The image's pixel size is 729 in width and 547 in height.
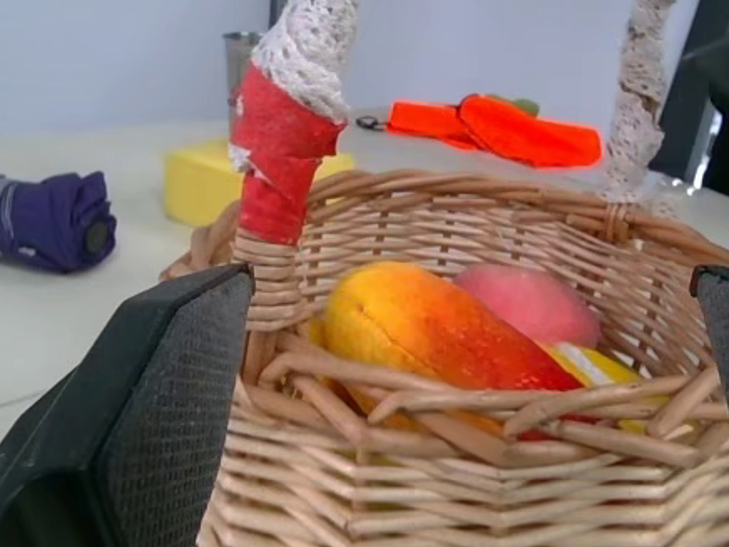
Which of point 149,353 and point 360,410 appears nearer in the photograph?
point 149,353

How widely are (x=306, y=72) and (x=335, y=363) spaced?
0.210 feet

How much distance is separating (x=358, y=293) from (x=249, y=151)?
8.0cm

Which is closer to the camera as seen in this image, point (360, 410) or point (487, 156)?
point (360, 410)

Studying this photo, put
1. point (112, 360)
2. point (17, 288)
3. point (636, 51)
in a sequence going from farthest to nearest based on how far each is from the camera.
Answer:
point (17, 288)
point (636, 51)
point (112, 360)

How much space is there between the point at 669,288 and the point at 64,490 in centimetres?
24.5

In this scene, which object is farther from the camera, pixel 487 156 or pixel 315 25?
pixel 487 156

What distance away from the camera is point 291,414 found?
0.500 ft

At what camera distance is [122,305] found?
0.264ft

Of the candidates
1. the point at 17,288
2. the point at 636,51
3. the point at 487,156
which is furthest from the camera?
the point at 487,156

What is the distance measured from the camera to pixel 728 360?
0.303ft

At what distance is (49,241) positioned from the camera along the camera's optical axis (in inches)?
15.22

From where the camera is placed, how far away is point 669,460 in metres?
0.144

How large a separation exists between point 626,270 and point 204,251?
6.88 inches

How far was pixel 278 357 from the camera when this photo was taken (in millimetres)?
158

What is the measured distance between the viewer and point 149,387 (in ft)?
0.227

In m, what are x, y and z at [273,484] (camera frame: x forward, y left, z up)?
(0.166, 0.022, -0.052)

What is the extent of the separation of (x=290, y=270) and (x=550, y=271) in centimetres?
18.2

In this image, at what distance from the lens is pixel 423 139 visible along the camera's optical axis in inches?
31.38

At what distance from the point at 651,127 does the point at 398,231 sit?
12.3cm

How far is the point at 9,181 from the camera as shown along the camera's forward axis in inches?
15.75

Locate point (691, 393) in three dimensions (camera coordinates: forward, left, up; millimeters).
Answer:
(143, -73, -27)

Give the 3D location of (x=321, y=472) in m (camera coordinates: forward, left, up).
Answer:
(0.155, 0.010, -0.046)
